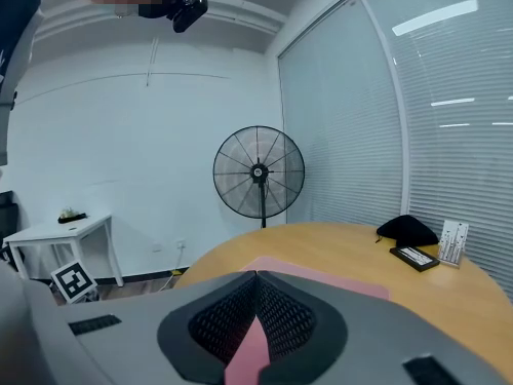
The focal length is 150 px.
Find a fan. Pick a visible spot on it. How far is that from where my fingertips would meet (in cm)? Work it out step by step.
Where the fingertips would meet: at (251, 266), depth ≈ 10.7 cm
Fan: at (259, 164), depth ≈ 123.4 cm
Ahead = object depth − fingertip depth = 123.4 − 10.7 = 112.7 cm
Right of the fingertips ≈ -1.2 cm
Down from the fingertips ≈ -28.3 cm
Total distance = √(ahead² + right² + down²) = √(112.7² + (-1.2)² + (-28.3)²) = 116.2 cm
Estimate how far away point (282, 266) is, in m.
0.444
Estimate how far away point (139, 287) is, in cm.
111.3
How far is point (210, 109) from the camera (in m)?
1.326
